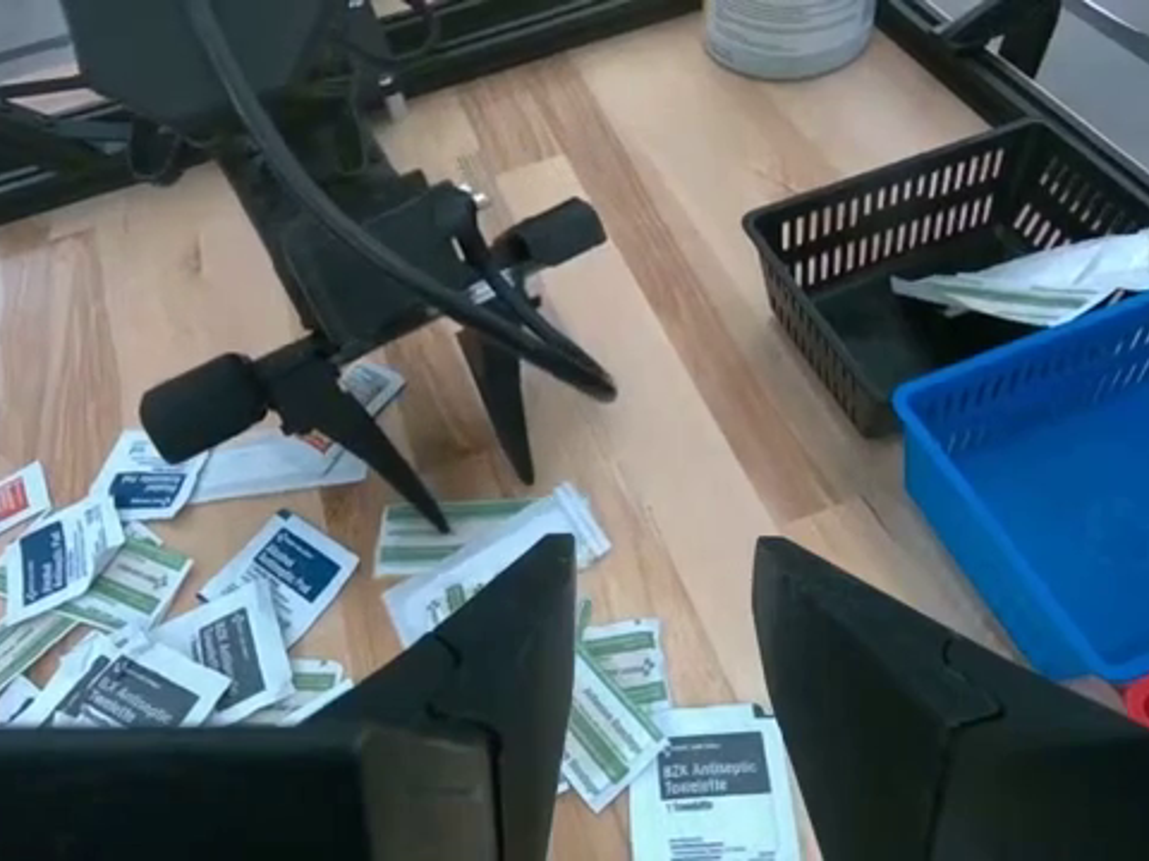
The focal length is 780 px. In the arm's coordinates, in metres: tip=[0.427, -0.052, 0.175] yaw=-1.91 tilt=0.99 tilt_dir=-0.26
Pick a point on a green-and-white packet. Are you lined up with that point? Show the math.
Green-and-white packet: at (130, 594)
Spot straight below the gripper: (684, 808)
Error right in the image ≈ -0.225 m
Error up in the image ≈ 0.083 m
Image right, in the arm's axes = (cos(yaw), sin(yaw)) = (cos(-1.91), sin(-1.91)) = (-0.333, -0.943)
Image up, in the arm's axes = (-sin(yaw), cos(yaw)) = (0.943, -0.333)
Move = error right * image right + error up * image up = -0.225 * (-0.333, -0.943) + 0.083 * (0.943, -0.333) = (0.153, 0.185) m
Target = tip + move = (0.427, -0.052) + (0.153, 0.185) = (0.580, 0.133) m
Distance to move = sqrt(0.153^2 + 0.185^2) = 0.240 m
Lined up (within 0.02 m)? 0.240 >= 0.02, so no
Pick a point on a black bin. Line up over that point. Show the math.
Black bin: at (1004, 194)
Spot straight below the gripper: (684, 808)
Error right in the image ≈ 0.170 m
Error up in the image ≈ 0.263 m
Image right, in the arm's axes = (cos(yaw), sin(yaw)) = (cos(-1.91), sin(-1.91)) = (-0.333, -0.943)
Image up, in the arm's axes = (-sin(yaw), cos(yaw)) = (0.943, -0.333)
Move = error right * image right + error up * image up = 0.170 * (-0.333, -0.943) + 0.263 * (0.943, -0.333) = (0.191, -0.248) m
Target = tip + move = (0.427, -0.052) + (0.191, -0.248) = (0.618, -0.300) m
Distance to move = sqrt(0.191^2 + (-0.248)^2) = 0.313 m
Lined up already (within 0.02 m)? 0.313 >= 0.02, so no
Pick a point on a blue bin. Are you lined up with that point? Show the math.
Blue bin: at (1131, 446)
Spot straight below the gripper: (684, 808)
Error right in the image ≈ 0.188 m
Error up in the image ≈ 0.130 m
Image right, in the arm's axes = (cos(yaw), sin(yaw)) = (cos(-1.91), sin(-1.91)) = (-0.333, -0.943)
Image up, in the arm's axes = (-sin(yaw), cos(yaw)) = (0.943, -0.333)
Move = error right * image right + error up * image up = 0.188 * (-0.333, -0.943) + 0.130 * (0.943, -0.333) = (0.060, -0.221) m
Target = tip + move = (0.427, -0.052) + (0.060, -0.221) = (0.487, -0.273) m
Distance to move = sqrt(0.060^2 + (-0.221)^2) = 0.229 m
Lined up (within 0.02 m)? 0.229 >= 0.02, so no
